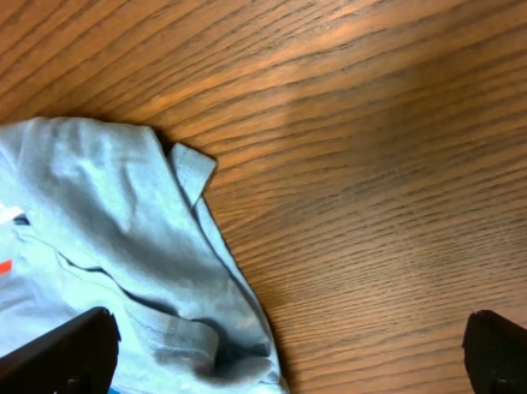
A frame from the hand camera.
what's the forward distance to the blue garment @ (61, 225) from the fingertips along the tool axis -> 0.080 metres
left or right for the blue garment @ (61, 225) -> left
